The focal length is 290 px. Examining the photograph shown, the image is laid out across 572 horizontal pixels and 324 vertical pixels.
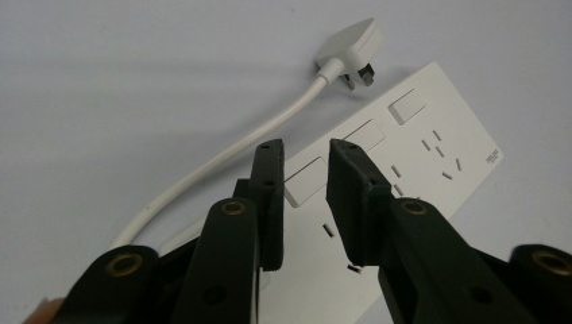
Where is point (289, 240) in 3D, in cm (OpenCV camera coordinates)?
(0.2, 3.8, 14.3)

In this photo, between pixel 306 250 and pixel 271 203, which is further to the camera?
pixel 306 250

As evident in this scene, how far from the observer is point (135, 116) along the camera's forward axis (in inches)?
6.26

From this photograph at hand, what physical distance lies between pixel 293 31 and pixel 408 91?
0.291ft

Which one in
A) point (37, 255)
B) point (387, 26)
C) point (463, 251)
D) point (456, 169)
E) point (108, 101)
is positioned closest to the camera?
point (463, 251)

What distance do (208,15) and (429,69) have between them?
0.154 metres

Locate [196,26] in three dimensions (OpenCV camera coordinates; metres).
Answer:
(-0.057, -0.086, 0.184)

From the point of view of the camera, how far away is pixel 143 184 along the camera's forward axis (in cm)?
15.2

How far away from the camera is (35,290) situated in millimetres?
128

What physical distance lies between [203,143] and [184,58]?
55 mm

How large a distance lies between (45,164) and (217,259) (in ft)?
0.437

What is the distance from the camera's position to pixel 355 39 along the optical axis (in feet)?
0.585

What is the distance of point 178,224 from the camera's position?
0.152 metres

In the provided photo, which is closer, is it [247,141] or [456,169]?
[247,141]

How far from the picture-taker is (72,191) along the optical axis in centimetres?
14.1

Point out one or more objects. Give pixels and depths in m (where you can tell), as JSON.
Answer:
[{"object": "white cable", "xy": [223, 158]}, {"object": "white plug", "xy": [351, 43], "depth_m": 0.177}]

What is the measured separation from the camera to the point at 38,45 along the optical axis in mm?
153

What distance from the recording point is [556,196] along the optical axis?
24.4 cm
